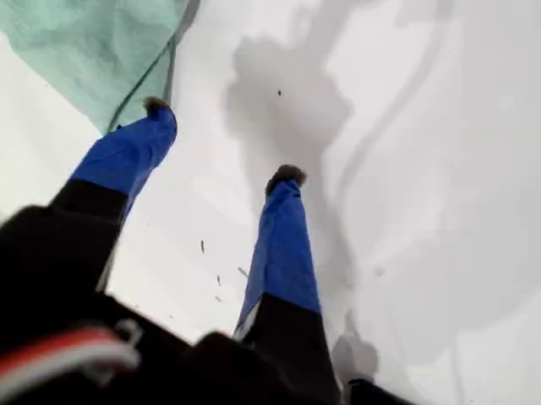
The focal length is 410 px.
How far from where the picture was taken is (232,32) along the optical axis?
26.9 cm

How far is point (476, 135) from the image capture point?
0.243 metres

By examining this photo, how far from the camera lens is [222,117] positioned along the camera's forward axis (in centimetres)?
29.3

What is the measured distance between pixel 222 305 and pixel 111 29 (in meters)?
0.222

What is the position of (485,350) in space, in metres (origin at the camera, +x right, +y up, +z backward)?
(0.149, -0.101, -0.287)

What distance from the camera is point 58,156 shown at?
1.118ft

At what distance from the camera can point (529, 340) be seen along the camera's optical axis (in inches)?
10.83

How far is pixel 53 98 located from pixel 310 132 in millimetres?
204

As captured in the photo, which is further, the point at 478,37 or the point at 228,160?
the point at 228,160

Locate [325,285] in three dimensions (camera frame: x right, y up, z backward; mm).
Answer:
(43, -61, -307)

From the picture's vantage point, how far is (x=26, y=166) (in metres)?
0.353

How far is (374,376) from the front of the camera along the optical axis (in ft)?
1.039

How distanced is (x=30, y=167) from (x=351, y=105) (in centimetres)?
27.0

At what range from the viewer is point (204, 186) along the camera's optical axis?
12.36 inches

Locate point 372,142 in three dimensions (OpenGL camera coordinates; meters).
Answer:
(0.067, 0.039, -0.265)

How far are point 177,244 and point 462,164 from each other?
217 millimetres

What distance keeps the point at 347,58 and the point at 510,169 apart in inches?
4.54

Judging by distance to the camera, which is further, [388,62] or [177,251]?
[177,251]

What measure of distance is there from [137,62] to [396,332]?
0.866ft

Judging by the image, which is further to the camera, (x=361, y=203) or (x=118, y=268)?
(x=118, y=268)

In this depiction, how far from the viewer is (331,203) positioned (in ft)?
0.943
